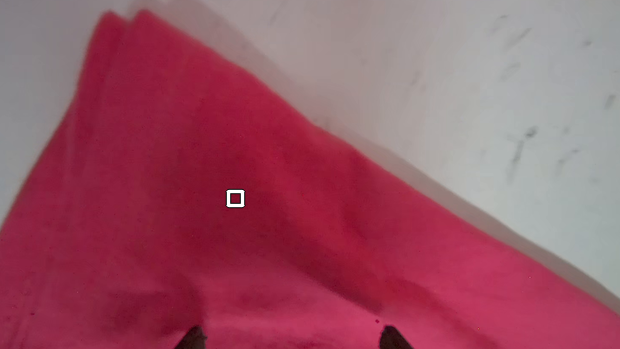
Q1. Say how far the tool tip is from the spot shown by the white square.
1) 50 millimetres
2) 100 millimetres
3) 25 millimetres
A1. 1

